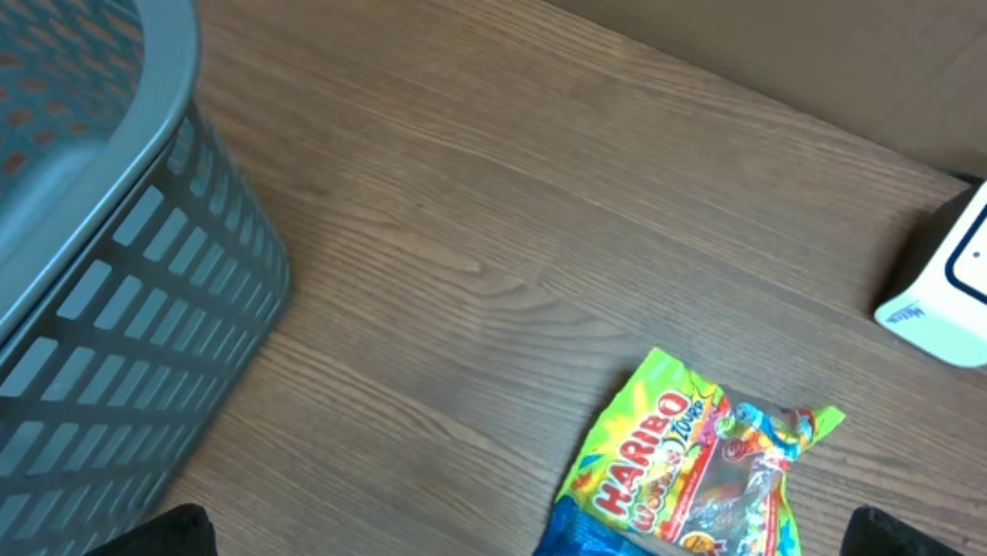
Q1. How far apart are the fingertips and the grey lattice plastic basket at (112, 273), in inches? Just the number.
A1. 8.9

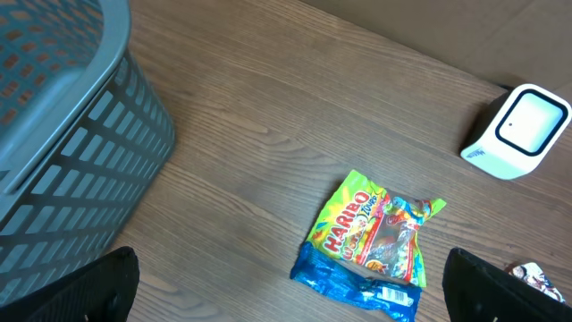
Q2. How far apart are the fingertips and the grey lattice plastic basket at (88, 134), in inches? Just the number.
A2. 8.9

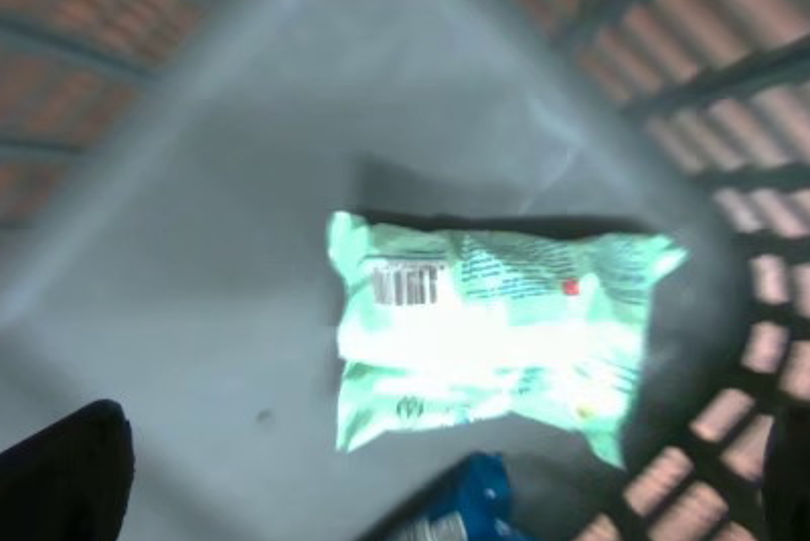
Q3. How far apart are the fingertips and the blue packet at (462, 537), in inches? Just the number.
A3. 6.8

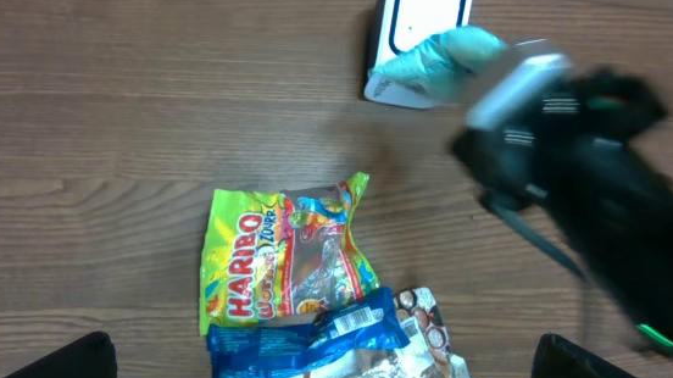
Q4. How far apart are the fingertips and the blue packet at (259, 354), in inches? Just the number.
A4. 11.2

